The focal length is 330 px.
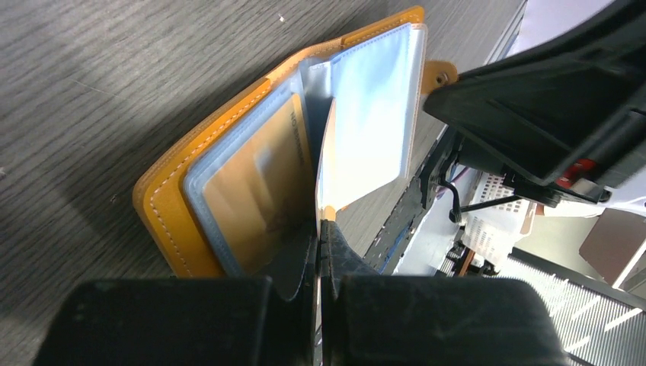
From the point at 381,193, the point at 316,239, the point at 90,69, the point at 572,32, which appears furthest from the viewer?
the point at 381,193

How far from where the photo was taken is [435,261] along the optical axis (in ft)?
2.295

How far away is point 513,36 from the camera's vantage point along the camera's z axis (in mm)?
548

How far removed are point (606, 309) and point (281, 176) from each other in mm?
4631

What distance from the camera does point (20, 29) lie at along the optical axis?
0.061 m

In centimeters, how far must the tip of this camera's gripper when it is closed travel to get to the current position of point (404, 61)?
8.6

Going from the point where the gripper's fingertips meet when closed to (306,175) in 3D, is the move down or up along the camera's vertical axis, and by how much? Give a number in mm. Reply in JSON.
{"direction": "up", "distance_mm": 22}

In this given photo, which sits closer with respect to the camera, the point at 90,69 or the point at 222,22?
the point at 90,69

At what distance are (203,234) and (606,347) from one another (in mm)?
4663

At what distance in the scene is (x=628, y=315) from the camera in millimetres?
3329

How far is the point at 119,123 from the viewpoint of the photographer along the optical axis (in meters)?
0.081

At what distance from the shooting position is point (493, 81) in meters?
0.172

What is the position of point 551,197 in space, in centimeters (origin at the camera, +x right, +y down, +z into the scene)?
(23.4, 1.4, 33.4)

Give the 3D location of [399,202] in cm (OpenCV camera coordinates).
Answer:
(7.4, 1.8, 31.9)

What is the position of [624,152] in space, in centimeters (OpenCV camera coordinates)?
(14.3, -1.5, 15.5)

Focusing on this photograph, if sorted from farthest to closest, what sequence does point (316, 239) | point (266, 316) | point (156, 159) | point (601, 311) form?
1. point (601, 311)
2. point (316, 239)
3. point (156, 159)
4. point (266, 316)

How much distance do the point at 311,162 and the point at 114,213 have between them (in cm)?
6.9

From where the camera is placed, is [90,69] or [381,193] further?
[381,193]

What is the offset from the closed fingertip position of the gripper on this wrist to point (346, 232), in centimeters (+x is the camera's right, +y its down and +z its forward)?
(2.0, 1.6, 8.4)

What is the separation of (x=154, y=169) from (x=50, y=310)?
4.4cm

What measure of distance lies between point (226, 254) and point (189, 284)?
7.1 centimetres

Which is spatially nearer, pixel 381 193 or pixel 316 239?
pixel 316 239

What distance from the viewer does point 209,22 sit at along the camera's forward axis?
0.300 ft

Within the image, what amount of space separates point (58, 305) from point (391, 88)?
0.475ft

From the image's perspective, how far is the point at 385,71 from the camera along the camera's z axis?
146mm

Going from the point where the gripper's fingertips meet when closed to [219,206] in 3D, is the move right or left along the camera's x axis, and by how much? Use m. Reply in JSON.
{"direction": "left", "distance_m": 0.027}

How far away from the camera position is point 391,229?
328 millimetres
